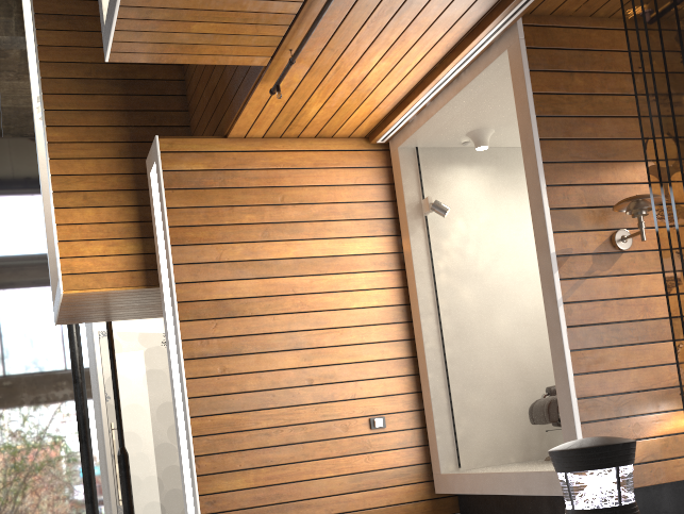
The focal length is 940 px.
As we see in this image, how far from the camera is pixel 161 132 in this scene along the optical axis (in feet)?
26.5

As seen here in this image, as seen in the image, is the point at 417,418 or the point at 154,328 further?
the point at 154,328

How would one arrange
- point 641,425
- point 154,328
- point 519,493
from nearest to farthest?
1. point 641,425
2. point 519,493
3. point 154,328

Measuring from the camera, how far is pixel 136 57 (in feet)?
18.0

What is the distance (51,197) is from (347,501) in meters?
3.37

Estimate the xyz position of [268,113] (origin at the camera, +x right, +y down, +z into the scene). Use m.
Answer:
(-0.50, -0.97, 6.59)

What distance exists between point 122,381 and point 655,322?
6606 mm

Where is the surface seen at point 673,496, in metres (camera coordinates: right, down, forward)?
(1.95, 1.40, 5.34)

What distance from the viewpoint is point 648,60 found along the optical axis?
2.82 meters

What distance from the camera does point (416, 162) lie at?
722cm

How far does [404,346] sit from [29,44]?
16.2 ft

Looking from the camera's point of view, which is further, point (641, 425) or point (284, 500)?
point (284, 500)

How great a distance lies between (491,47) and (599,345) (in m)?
1.90

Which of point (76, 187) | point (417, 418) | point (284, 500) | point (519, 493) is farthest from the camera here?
point (76, 187)

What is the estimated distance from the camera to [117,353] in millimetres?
10386

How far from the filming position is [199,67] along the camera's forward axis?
25.0 feet

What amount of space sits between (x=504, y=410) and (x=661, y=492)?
1800 millimetres

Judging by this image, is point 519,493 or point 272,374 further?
point 272,374

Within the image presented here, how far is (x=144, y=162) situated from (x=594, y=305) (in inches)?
166

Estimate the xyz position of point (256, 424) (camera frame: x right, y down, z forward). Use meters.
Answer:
(-0.60, 1.17, 6.56)

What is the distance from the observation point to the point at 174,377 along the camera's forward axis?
6805mm

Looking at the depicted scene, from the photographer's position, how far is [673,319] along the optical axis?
2.72m

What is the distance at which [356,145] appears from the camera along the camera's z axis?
7295 mm
